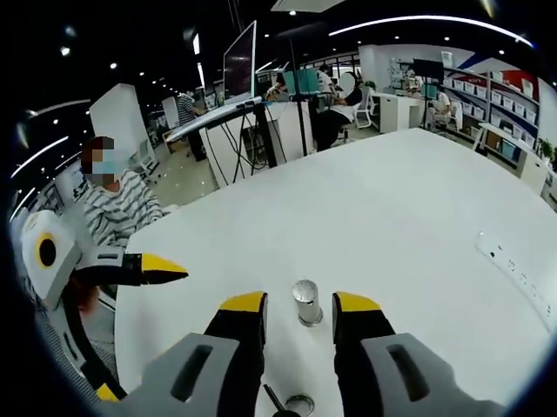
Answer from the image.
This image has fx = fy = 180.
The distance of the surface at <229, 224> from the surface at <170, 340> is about 21.2 cm.
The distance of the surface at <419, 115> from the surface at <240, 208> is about 396.2 cm.
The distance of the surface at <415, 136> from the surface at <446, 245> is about 57.3 cm.
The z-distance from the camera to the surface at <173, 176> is 281.4 cm.
